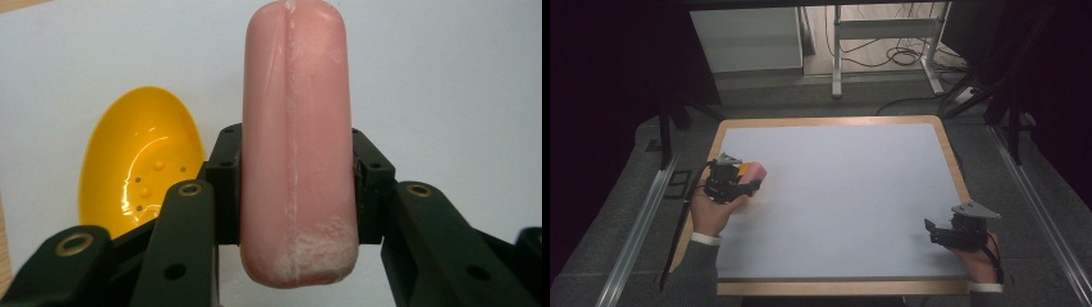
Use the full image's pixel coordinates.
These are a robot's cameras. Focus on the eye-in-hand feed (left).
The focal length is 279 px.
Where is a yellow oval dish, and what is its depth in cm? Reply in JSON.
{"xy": [137, 160], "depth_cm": 19.5}
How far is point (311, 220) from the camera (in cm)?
7.4
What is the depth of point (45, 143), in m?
0.224
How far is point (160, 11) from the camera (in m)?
0.292
